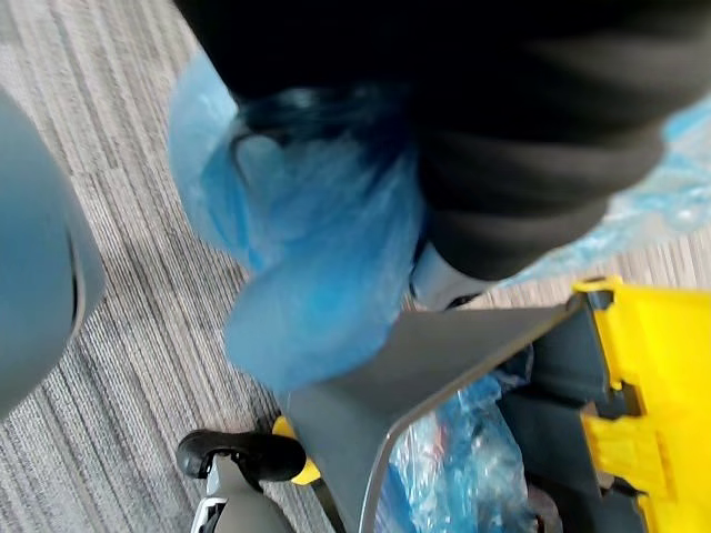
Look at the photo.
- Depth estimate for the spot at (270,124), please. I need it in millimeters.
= 80
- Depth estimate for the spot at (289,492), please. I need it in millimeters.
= 580
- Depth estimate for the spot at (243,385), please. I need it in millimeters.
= 555
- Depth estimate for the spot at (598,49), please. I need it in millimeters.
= 41
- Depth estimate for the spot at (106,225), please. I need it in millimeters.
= 478
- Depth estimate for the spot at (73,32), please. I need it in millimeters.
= 475
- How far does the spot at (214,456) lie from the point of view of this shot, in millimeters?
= 489
